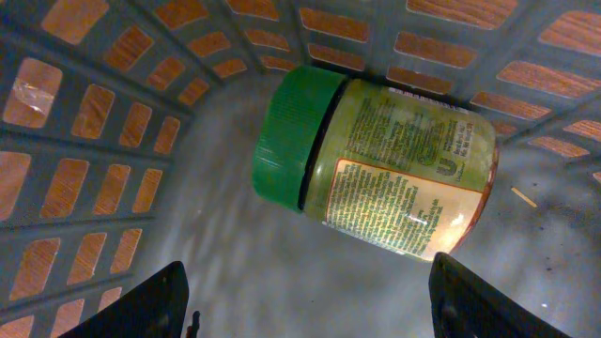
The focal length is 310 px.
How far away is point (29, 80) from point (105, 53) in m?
0.027

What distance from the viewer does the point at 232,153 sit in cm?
18.6

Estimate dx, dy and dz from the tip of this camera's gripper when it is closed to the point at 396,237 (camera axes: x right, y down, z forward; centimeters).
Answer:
(3.6, -0.9, 1.7)

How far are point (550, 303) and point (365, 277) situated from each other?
0.295 feet

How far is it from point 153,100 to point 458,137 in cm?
13.7

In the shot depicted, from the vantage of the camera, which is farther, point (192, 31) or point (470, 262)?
point (470, 262)

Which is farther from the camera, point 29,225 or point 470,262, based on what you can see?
point 470,262

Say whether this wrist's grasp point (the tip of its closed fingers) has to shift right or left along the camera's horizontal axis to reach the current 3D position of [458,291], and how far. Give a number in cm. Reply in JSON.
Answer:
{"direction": "right", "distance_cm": 3.9}

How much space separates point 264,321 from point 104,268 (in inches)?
3.63

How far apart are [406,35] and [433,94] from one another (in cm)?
3.8

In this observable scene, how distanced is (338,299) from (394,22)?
0.467 feet

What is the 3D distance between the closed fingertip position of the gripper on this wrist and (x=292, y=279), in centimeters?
8.8

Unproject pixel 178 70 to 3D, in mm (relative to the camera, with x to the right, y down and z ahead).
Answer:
(-60, -48, 148)

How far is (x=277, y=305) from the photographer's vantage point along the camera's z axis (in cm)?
17.8

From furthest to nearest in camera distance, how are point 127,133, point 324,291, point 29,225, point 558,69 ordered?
point 324,291
point 127,133
point 29,225
point 558,69

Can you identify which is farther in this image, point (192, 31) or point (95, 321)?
point (192, 31)

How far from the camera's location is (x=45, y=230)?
0.410ft

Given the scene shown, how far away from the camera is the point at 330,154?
0.109 metres

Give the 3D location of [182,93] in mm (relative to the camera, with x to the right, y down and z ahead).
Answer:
(-63, -40, 161)

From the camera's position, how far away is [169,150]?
173mm

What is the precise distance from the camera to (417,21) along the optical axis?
8.9 cm

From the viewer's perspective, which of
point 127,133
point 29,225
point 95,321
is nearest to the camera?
point 95,321

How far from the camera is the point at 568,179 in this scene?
14.4cm

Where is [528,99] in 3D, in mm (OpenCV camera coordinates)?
(80, -24, 106)

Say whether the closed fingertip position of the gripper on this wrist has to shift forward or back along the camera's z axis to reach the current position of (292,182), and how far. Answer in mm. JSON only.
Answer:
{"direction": "forward", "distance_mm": 22}

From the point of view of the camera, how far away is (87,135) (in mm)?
127

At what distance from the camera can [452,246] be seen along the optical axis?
0.354 ft
